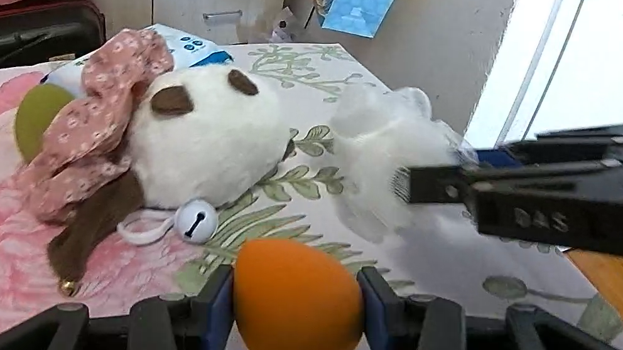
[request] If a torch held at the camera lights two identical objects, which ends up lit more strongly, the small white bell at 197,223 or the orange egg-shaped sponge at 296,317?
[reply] The orange egg-shaped sponge
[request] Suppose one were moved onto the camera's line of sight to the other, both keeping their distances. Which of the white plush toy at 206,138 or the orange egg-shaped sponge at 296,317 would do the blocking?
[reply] The orange egg-shaped sponge
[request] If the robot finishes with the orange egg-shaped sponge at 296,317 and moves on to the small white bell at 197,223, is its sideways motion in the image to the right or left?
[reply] Left
